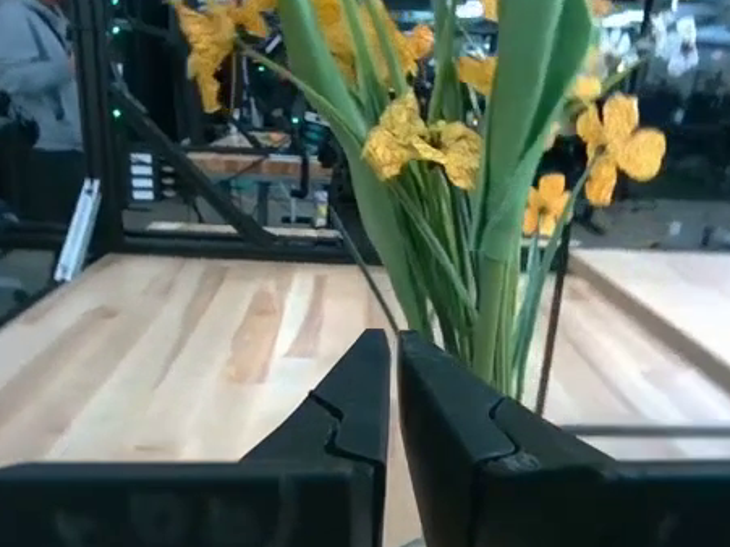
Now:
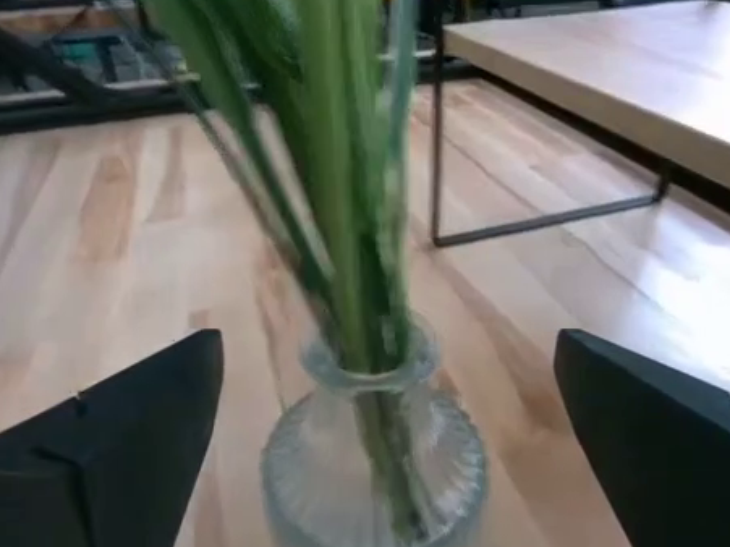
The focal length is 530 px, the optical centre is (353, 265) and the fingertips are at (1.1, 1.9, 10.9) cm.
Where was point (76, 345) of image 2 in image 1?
[216, 447]
